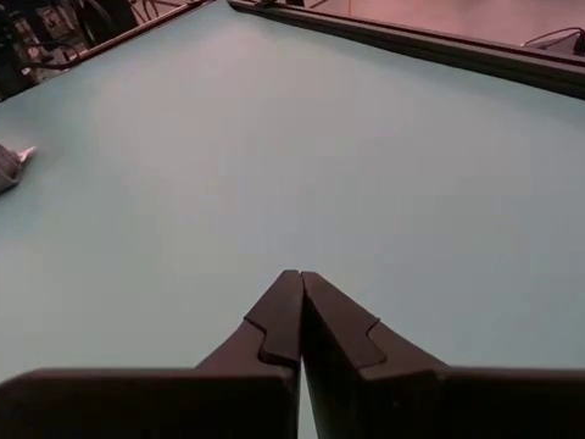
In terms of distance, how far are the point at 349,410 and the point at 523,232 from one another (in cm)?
19.6

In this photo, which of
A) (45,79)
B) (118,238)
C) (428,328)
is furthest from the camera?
(45,79)

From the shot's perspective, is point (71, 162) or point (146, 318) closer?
point (146, 318)

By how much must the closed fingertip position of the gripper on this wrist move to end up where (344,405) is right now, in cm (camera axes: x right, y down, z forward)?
(0.8, 1.2, -4.4)

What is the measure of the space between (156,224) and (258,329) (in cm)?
25.4

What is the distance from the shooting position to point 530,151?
265 millimetres

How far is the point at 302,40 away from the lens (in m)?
0.513

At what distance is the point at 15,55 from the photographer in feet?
1.942

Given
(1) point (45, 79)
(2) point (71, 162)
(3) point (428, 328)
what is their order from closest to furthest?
(3) point (428, 328)
(2) point (71, 162)
(1) point (45, 79)

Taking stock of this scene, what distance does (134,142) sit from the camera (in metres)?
0.420

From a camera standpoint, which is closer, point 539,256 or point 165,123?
point 539,256

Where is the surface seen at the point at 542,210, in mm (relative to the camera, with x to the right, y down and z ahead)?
(137, -5, 229)

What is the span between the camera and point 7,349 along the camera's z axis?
241 millimetres

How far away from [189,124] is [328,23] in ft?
0.790

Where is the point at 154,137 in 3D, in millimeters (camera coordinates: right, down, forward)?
(-151, -89, 416)

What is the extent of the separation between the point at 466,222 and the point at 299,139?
15.8 centimetres

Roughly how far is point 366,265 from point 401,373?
0.173 metres

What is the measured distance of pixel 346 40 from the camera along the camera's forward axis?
0.484m

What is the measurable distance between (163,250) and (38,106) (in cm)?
49.6

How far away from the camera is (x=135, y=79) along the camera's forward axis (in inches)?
22.39

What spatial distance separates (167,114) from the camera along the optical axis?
45.3 centimetres

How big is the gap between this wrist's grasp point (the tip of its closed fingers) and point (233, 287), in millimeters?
136

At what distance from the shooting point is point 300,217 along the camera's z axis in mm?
269

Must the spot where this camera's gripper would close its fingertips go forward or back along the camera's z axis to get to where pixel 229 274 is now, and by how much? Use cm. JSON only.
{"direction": "forward", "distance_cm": 13.6}

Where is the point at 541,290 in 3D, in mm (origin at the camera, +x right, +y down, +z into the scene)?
(116, 33, 194)

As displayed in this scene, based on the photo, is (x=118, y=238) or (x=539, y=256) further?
(x=118, y=238)

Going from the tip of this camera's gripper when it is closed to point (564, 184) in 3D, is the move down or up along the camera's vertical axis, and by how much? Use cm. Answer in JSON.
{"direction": "up", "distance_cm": 3.9}
